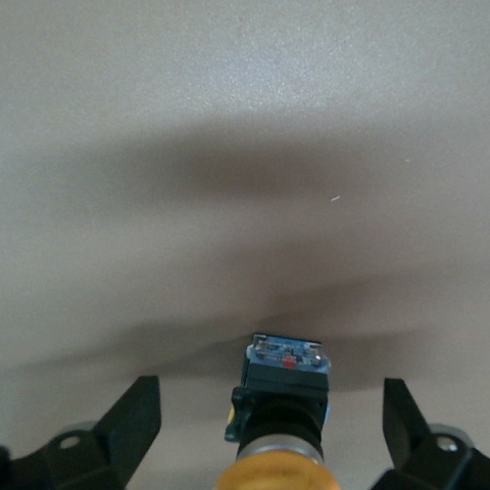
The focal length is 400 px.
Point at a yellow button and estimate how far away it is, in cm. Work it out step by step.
Pixel: (279, 474)
Endpoints: (226, 469), (328, 469)
Apparent size = 328 − 226 = 102 px
Actual size ≈ 3.0 cm
Distance from the camera = focal length × actual size ÷ apparent size = 400 × 3.0 ÷ 102 = 11.8 cm
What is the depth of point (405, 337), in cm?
18.8
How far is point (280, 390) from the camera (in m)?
0.147
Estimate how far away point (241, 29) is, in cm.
14.7
